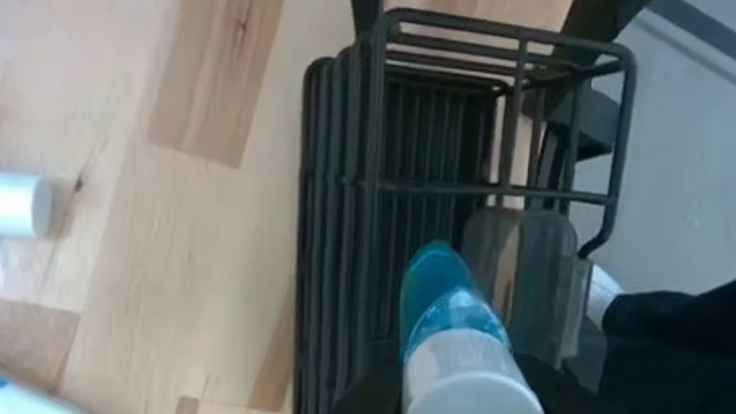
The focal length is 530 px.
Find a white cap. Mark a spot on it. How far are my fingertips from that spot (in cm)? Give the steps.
Where the fingertips would meet: at (461, 376), depth ≈ 11.0 cm
White cap: at (7, 205), depth ≈ 18.0 cm
Forward = object depth − fingertip depth = 18.0 − 11.0 = 7.0 cm
Right of the fingertips ≈ -15.0 cm
Down from the fingertips ≈ -4.6 cm
Distance = √(forward² + right² + down²) = √(7.0² + (-15.0)² + (-4.6)²) = 17.2 cm
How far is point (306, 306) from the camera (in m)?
0.230
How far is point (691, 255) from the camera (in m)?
1.377
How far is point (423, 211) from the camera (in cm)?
23.9
